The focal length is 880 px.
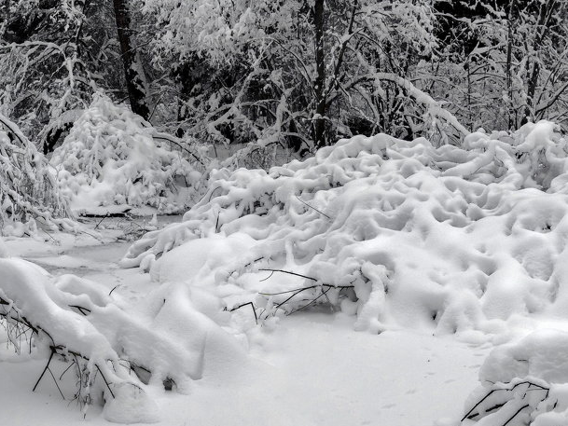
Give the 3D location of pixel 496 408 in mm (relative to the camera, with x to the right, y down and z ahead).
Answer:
(850, 789, 3643)

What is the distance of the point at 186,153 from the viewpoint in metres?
12.6

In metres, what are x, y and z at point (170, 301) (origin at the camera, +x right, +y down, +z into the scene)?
(-0.60, 0.47, 4.59)

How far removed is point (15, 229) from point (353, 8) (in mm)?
5808

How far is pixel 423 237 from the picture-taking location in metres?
6.30

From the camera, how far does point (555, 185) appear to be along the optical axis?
692 centimetres

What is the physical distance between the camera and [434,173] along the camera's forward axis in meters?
7.30

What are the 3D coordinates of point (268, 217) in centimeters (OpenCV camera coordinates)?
(-14, 4, 747)

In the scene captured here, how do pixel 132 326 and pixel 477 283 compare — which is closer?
pixel 132 326

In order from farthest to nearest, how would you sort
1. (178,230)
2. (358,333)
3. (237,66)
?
(237,66) → (178,230) → (358,333)

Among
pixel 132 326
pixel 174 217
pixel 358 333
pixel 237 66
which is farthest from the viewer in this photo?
pixel 237 66

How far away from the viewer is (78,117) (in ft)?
40.2

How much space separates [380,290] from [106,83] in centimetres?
982

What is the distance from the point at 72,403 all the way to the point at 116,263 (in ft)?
12.6

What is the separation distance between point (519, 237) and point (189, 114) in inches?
343

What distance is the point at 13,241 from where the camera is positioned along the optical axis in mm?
8003

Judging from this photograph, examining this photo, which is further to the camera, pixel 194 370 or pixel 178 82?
pixel 178 82

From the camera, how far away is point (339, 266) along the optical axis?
228 inches

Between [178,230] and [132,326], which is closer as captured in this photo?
[132,326]

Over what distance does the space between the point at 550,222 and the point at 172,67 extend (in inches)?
324

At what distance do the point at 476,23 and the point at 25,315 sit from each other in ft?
35.8

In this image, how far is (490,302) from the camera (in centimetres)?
545

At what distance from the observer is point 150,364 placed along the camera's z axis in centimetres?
417
